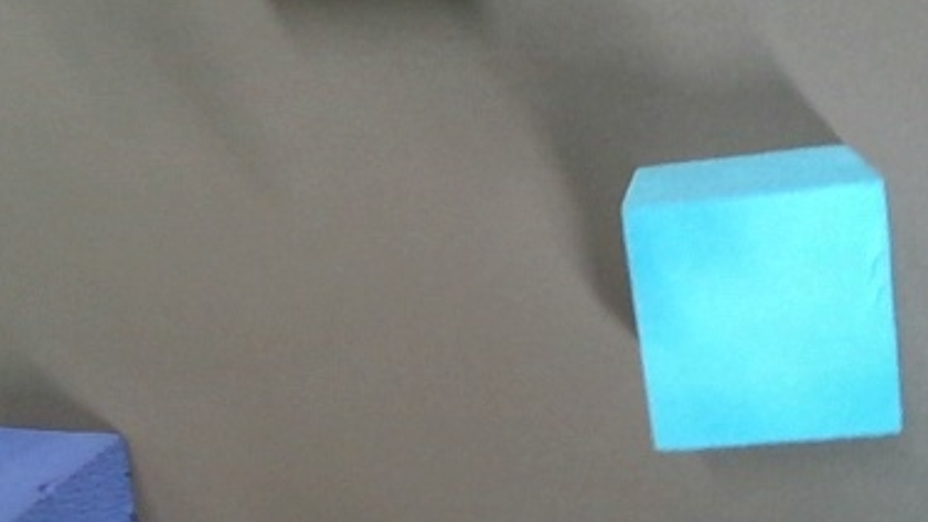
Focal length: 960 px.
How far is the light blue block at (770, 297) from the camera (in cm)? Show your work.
Actual size ≈ 5.9 cm
Edge pixels: (635, 308), (893, 288)
Apparent size = √((893 - 635)² + (308 - 288)²) = 259 px
Depth = focal length · actual size / apparent size = 960 · 5.9 / 259 = 21.9 cm
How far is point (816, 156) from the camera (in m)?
0.256
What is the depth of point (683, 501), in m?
0.301
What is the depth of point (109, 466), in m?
0.310
